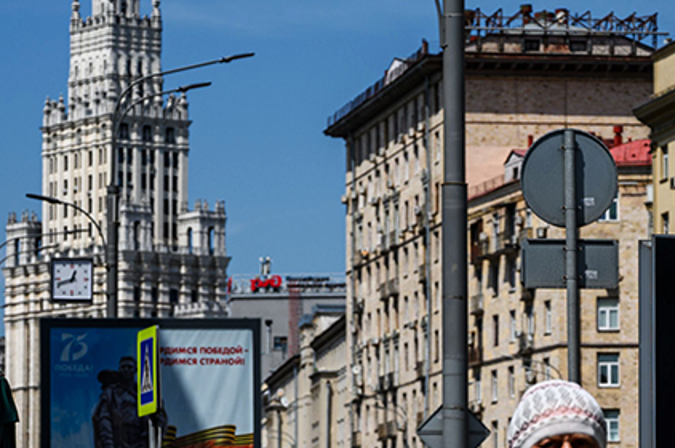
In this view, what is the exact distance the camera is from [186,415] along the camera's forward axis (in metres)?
42.6

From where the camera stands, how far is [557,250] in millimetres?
16649

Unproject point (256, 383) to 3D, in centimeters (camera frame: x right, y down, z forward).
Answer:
(-148, 292, 4232)

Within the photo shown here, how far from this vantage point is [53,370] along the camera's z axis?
4258cm

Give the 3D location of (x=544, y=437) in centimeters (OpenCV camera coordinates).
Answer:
(50, 51, 551)

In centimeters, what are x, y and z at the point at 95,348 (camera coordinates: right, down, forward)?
(-450, 230, 4288)

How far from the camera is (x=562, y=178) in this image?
16641mm

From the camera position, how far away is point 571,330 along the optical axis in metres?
17.6

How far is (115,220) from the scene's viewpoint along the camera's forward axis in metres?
49.7

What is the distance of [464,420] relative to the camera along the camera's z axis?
18.1m

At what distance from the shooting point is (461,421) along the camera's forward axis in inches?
708

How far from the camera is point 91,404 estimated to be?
1683 inches
